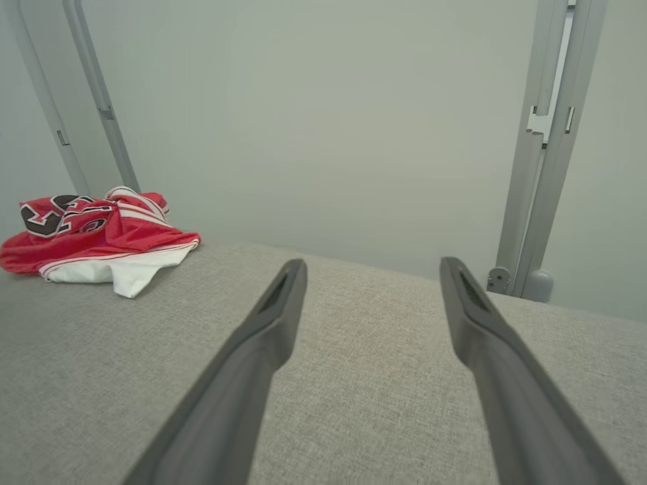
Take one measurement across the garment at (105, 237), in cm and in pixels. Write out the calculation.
Real size ≈ 19.8 cm
Edges: (22, 220), (187, 254)
Apparent size = √((187 - 22)² + (254 - 220)²) = 168 px
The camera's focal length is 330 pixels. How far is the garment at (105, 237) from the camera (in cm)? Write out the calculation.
Distance from the camera = focal length × real size / apparent size = 330 × 19.8 / 168 = 38.9 cm
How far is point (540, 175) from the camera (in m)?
0.500
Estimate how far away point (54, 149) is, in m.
0.759
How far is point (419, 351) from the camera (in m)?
0.239
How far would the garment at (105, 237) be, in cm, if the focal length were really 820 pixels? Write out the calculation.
Distance from the camera = focal length × real size / apparent size = 820 × 19.8 / 168 = 96.6 cm
